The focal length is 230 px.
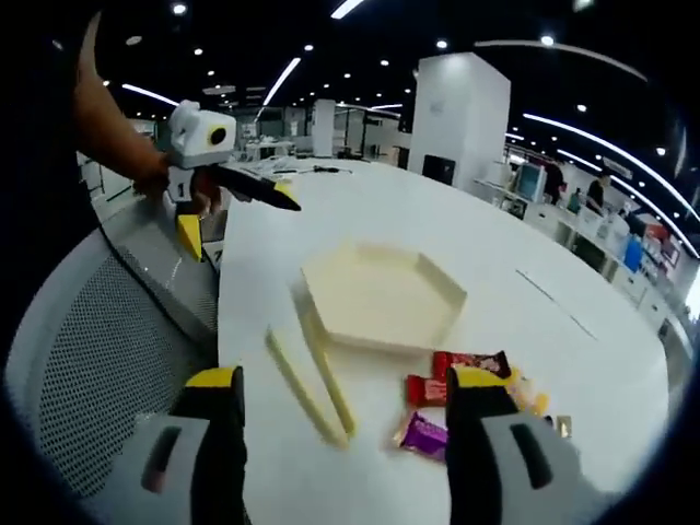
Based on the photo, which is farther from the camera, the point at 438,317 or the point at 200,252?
the point at 438,317

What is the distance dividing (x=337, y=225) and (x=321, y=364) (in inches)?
14.05

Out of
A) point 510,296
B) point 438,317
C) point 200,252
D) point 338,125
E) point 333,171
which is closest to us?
point 200,252

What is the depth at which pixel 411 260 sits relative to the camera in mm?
363

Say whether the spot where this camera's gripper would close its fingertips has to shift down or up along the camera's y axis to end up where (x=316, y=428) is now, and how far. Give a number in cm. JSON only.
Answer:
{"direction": "down", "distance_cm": 7.7}

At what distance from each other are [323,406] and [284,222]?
16.44 inches

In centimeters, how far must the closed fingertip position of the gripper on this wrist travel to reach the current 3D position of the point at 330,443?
9.0

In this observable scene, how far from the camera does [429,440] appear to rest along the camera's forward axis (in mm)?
135

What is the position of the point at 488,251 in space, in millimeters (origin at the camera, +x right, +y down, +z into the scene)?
(357, -44, 492)

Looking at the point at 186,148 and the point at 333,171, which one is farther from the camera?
the point at 333,171

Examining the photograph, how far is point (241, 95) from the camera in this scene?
4.677 meters

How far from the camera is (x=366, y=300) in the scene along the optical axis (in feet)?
0.979

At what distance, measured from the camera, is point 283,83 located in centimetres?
438.2

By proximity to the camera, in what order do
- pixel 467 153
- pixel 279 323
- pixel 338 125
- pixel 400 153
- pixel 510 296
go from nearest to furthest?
pixel 279 323, pixel 510 296, pixel 467 153, pixel 400 153, pixel 338 125

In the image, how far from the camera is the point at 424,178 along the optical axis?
4.418 feet

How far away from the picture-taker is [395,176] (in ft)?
4.082

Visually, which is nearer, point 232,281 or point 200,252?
point 200,252

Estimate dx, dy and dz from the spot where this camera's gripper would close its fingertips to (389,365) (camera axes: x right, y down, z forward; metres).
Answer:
(0.035, 0.044, 0.091)

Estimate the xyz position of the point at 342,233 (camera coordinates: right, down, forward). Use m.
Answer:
(-0.004, -0.074, 0.482)

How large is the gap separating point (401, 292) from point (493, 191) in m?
3.543

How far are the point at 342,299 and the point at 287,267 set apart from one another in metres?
0.114

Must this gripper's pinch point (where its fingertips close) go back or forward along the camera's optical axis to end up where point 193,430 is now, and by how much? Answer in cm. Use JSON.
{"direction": "back", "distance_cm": 7.7}

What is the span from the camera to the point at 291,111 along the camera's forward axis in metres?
5.460

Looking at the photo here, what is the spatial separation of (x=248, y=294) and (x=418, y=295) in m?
0.235

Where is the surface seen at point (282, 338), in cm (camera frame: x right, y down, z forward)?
(-6.8, 7.6, 23.8)

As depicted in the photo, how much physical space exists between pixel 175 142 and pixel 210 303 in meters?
0.217

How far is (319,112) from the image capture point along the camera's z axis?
5267 millimetres
